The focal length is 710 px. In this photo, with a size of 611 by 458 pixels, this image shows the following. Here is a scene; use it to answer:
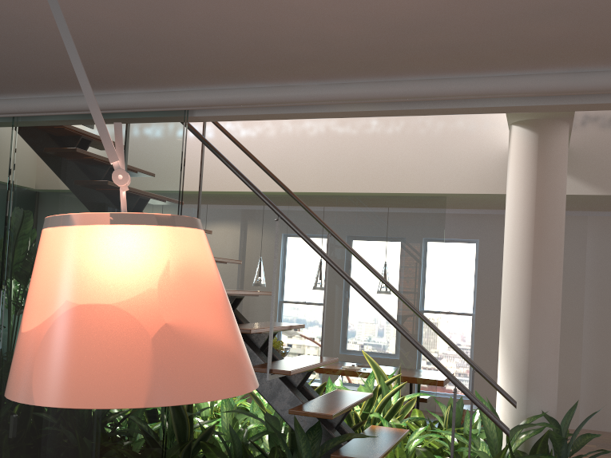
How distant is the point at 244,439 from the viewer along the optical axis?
3.66 m

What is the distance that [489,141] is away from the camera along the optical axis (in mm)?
4940

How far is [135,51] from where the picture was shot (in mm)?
2508

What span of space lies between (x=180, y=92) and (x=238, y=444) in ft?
5.81

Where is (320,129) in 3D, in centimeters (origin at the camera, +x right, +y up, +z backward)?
(11, 74, -533)

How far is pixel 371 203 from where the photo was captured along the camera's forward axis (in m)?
5.31

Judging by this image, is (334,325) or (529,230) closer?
(529,230)

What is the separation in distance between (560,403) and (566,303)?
49.2 inches

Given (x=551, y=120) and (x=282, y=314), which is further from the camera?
(x=282, y=314)

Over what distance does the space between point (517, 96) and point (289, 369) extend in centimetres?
146

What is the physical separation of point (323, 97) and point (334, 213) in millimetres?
2660

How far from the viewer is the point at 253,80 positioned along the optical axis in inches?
110

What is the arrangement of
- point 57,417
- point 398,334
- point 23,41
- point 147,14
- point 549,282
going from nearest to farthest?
1. point 147,14
2. point 23,41
3. point 57,417
4. point 549,282
5. point 398,334

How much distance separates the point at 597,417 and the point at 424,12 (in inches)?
321

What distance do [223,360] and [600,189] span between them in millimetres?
4304

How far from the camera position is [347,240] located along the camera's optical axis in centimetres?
534

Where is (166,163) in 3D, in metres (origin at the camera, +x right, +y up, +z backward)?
(-0.60, 0.29, -3.06)

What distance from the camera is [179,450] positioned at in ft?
11.3

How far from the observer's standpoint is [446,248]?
9.78 meters

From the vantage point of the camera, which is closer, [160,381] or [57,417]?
[160,381]

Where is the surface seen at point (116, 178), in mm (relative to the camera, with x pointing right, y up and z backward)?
(-270, 72, -1004)

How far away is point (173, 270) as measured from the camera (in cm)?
91

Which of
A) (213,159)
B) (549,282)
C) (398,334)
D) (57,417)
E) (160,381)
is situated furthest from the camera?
(213,159)
